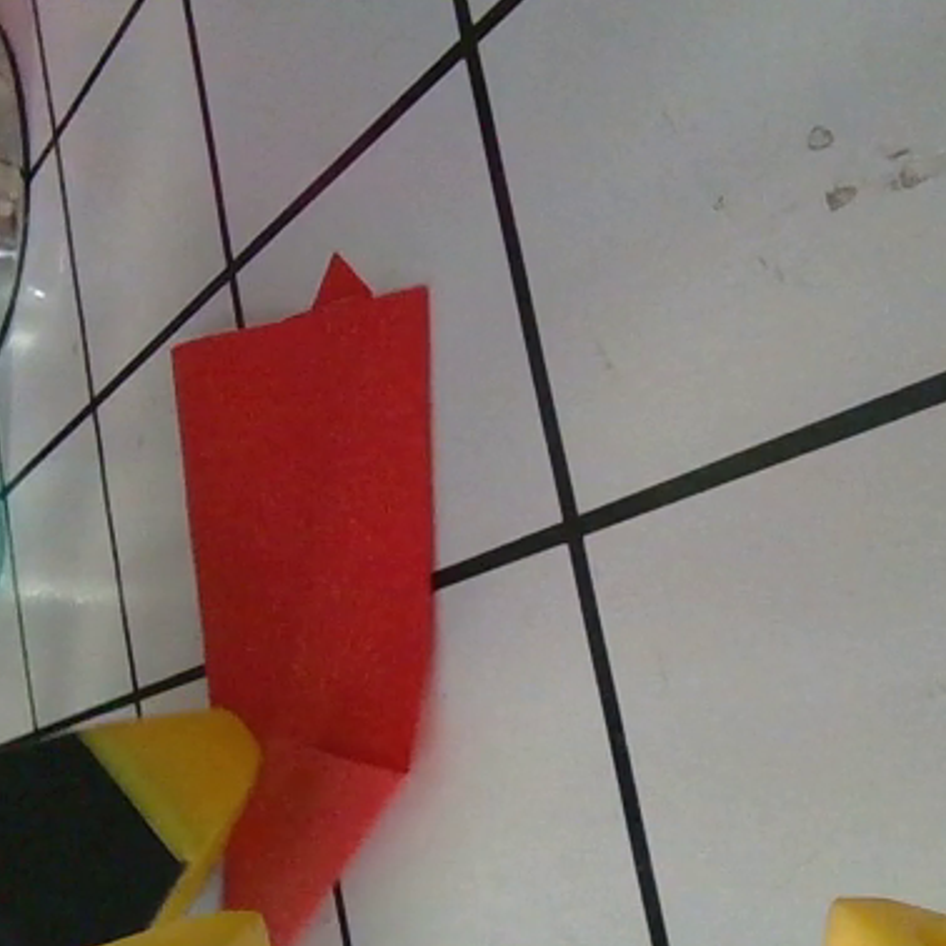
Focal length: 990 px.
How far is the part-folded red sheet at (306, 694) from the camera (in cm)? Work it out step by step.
Real span ≈ 14.9 cm
Edge pixels: (301, 314), (310, 917)
Apparent span = sqrt((310 - 301)^2 + (917 - 314)^2) = 603 px
Depth = focal length * real span / apparent span = 990 * 14.9 / 603 = 24.5 cm
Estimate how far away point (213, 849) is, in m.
0.208
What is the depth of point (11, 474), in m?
0.398
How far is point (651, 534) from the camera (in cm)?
16.9
